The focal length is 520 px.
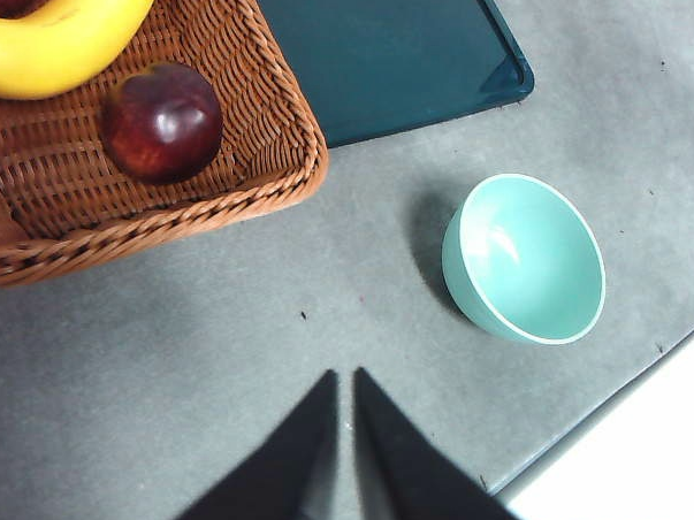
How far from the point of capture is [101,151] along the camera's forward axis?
12.07 inches

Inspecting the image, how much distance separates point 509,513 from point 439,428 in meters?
0.287

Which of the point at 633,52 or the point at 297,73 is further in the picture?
the point at 633,52

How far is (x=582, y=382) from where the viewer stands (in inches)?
15.98

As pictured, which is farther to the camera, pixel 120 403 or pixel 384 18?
pixel 384 18

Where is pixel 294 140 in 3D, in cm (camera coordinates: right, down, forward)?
(-3.1, -7.0, 30.5)

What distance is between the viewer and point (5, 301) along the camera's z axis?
270mm

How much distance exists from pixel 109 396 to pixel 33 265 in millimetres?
85

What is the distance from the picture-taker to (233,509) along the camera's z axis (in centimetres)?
7.1

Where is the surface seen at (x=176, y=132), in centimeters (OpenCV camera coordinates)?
(-8.7, -6.5, 26.9)

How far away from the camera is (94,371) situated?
0.276 m

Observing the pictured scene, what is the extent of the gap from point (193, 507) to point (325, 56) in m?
0.384

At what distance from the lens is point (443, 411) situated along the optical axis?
0.350 metres

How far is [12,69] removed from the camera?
0.828ft

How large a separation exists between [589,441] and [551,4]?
44.2 cm

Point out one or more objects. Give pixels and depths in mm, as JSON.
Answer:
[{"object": "yellow banana", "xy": [56, 32], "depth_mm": 270}]

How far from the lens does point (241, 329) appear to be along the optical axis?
313mm

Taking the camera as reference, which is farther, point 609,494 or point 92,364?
point 609,494
